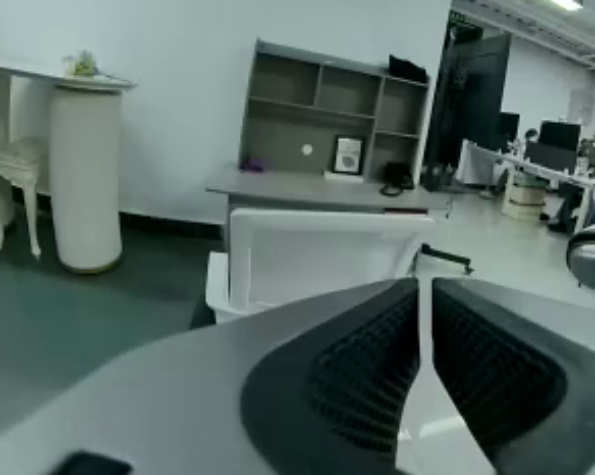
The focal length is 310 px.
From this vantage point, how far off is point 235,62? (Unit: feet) 4.5
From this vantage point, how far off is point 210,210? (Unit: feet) 5.6
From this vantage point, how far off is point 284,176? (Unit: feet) 4.9
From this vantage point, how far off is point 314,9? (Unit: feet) 4.1
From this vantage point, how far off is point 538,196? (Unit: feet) 9.8
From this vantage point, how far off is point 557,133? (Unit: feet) 7.4
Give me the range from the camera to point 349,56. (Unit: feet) 4.4
